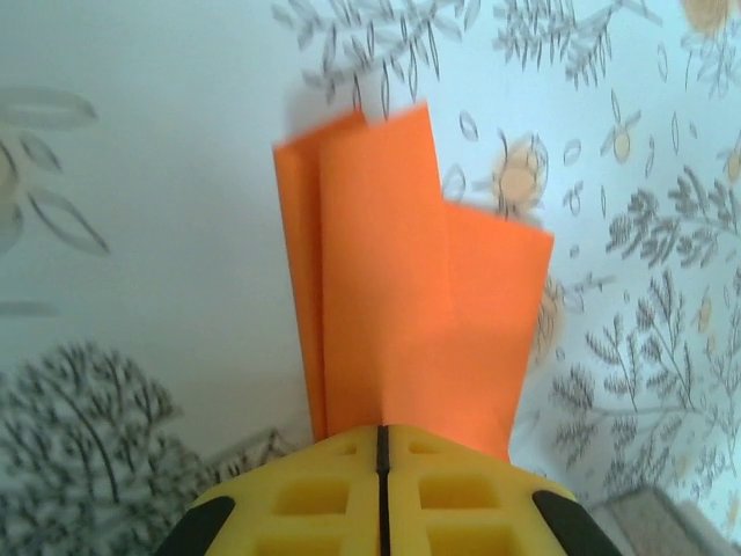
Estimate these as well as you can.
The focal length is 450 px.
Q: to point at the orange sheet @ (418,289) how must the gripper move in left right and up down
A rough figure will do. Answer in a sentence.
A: The planar move that aligns the end effector with the orange sheet is 1 cm to the right and 3 cm up.
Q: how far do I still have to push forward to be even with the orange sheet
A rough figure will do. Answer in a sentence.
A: Moving straight along its axis, the tool tip reaches the level of the orange sheet after 1 cm.
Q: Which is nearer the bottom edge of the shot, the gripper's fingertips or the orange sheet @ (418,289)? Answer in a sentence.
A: The gripper's fingertips are closer to the bottom edge than the orange sheet @ (418,289).
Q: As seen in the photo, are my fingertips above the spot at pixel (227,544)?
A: Yes.
